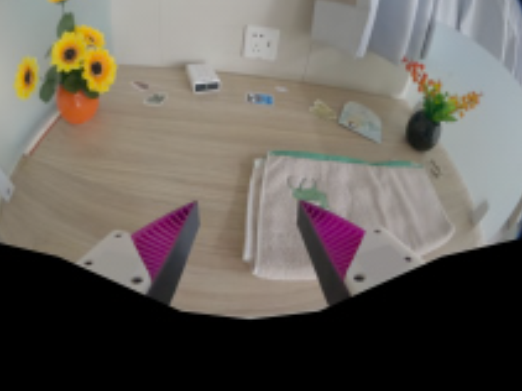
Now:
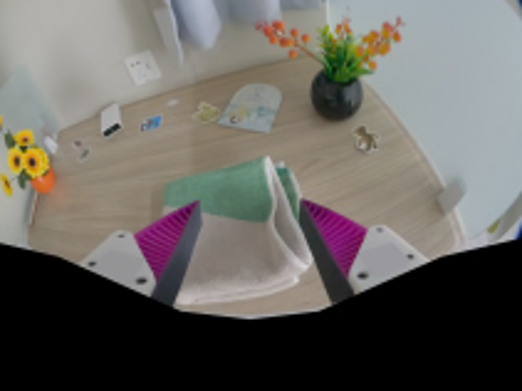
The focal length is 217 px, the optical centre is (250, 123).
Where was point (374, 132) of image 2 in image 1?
[440, 165]
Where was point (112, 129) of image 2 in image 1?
[207, 87]
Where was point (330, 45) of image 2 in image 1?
[435, 93]
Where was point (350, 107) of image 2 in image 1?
[432, 143]
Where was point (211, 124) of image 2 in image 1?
[331, 122]
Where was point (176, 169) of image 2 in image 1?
[308, 150]
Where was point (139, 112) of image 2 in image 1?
[240, 84]
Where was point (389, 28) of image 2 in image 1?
[475, 95]
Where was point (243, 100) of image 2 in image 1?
[353, 112]
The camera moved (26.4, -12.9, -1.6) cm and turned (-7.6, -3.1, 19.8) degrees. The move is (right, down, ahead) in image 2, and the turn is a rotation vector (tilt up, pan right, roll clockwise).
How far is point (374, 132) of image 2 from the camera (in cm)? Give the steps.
Match in image 1: (440, 165)
Lens distortion: too large to triangulate
Depth ≈ 36.4 cm
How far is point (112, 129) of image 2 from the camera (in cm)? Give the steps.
Match in image 1: (207, 87)
Lens distortion: too large to triangulate
Depth ≈ 50.4 cm
